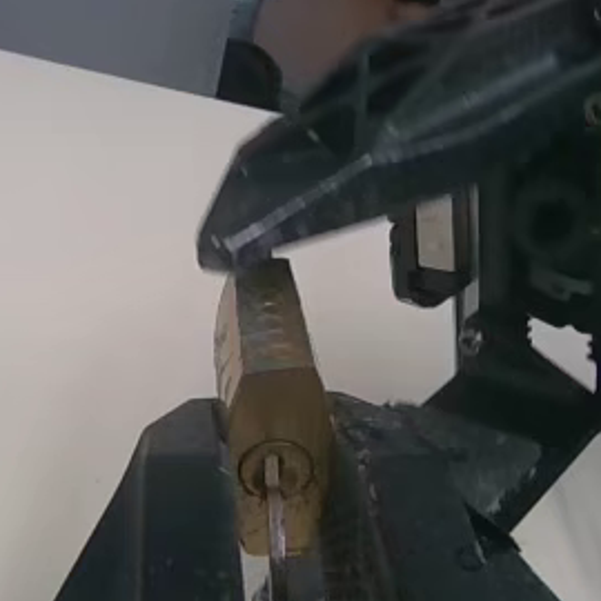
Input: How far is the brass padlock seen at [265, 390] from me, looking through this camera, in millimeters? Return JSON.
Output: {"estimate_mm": 90}
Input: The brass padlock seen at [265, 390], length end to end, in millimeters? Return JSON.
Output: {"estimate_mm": 33}
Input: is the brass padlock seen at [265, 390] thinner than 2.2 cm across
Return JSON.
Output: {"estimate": true}
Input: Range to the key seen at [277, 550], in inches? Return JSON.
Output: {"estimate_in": 3.6}
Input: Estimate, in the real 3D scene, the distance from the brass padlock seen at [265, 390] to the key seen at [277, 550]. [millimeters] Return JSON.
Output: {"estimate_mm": 17}
